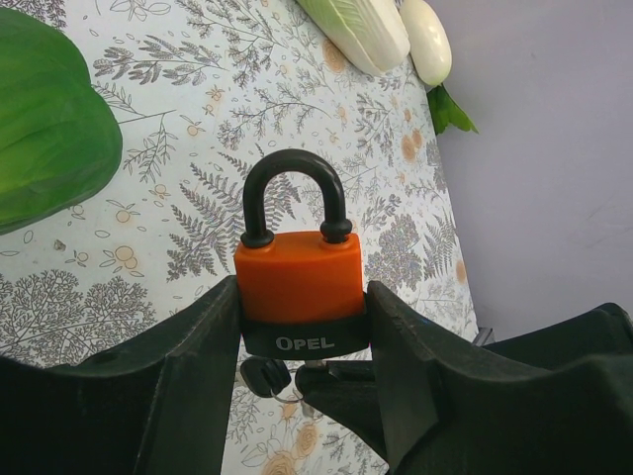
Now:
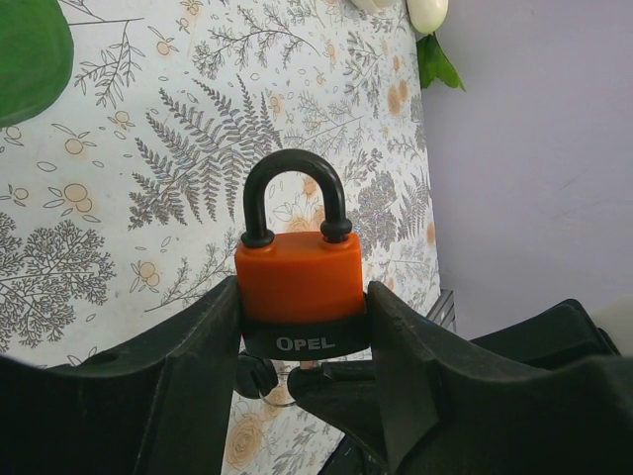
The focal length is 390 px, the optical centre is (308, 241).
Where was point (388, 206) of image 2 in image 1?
[411, 247]
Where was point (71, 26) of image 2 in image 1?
[120, 124]
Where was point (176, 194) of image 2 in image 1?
[206, 249]
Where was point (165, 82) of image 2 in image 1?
[195, 157]
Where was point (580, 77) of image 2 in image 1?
[590, 109]
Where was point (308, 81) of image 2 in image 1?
[321, 141]
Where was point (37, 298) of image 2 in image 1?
[94, 342]
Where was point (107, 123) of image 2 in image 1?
[148, 195]
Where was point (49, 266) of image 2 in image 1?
[104, 315]
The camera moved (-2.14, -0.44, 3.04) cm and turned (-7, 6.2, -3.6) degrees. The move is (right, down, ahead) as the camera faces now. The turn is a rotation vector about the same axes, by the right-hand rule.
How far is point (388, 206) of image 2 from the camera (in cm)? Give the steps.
In image 1: (411, 247)
Lens distortion: small
With the camera's turn undone = (411, 247) rotated by (7, -6.2, 3.6) degrees = (368, 205)
Disparity in x = 368 − 388 = -20 px
Pixels from centre = 368 − 308 = 60 px
Depth = (focal length × move right − pixels from centre × move ahead) ÷ disparity = (390 × (-2.14) − 60 × 3.04) ÷ (-20) = (-834.6 − 182.4) ÷ (-20) = -1017 ÷ (-20) = 50.9 cm
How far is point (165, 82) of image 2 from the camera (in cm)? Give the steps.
In image 1: (195, 157)
Lens distortion: small
With the camera's turn undone = (195, 157) rotated by (7, -6.2, 3.6) degrees = (150, 92)
Disparity in x = 150 − 165 = -15 px
Pixels from centre = 150 − 308 = -158 px
Depth = (focal length × move right − pixels from centre × move ahead) ÷ disparity = (390 × (-2.14) − (-158) × 3.04) ÷ (-15) = (-834.6 − (-480.32)) ÷ (-15) = -354.28 ÷ (-15) = 23.6 cm
